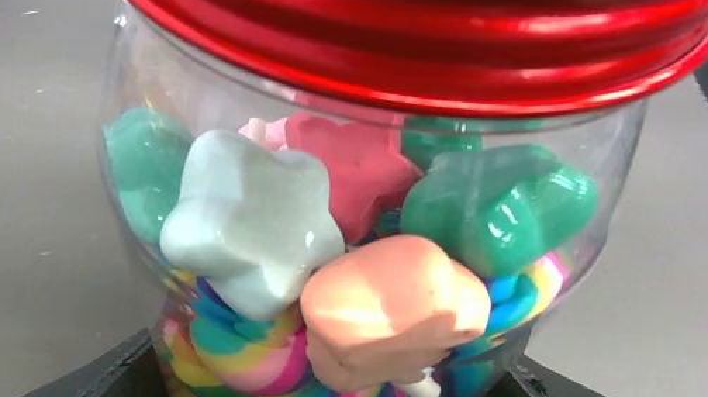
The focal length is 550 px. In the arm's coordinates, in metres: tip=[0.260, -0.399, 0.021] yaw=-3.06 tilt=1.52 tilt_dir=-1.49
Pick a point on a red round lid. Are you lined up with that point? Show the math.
Red round lid: at (480, 21)
Where the gripper would land if it went straight down: (312, 353)
Gap right in the picture ~ 0.009 m
Gap up in the picture ~ -0.031 m, after correcting for the viewing angle (in raw pixels, the point is above the landing spot)
Picture right, in the arm's axes = (cos(yaw), sin(yaw)) = (cos(-3.06), sin(-3.06)) = (-0.997, -0.082)
Picture up, in the arm's axes = (-sin(yaw), cos(yaw)) = (0.082, -0.997)
Move = gap right * picture right + gap up * picture up = 0.009 * (-0.997, -0.082) + (-0.031) * (0.082, -0.997) = (-0.012, 0.030) m
Target = tip + move = (0.260, -0.399) + (-0.012, 0.030) = (0.248, -0.369) m
Distance to move = sqrt((-0.012)**2 + 0.030**2) = 0.032 m
Lined up (within 0.02 m)? 0.032 >= 0.02, so no
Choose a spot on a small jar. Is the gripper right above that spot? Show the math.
Small jar: at (365, 172)
Where the gripper would land if it went straight down: (312, 353)
Gap right in the picture ~ 0.002 m
Gap up in the picture ~ -0.029 m, after correcting for the viewing angle (in raw pixels, the point is above the landing spot)
Picture right, in the arm's axes = (cos(yaw), sin(yaw)) = (cos(-3.06), sin(-3.06)) = (-0.997, -0.082)
Picture up, in the arm's axes = (-sin(yaw), cos(yaw)) = (0.082, -0.997)
Move = gap right * picture right + gap up * picture up = 0.002 * (-0.997, -0.082) + (-0.029) * (0.082, -0.997) = (-0.004, 0.029) m
Target = tip + move = (0.260, -0.399) + (-0.004, 0.029) = (0.256, -0.370) m
Distance to move = sqrt((-0.004)**2 + 0.029**2) = 0.029 m
Lined up (within 0.02 m)? 0.029 >= 0.02, so no
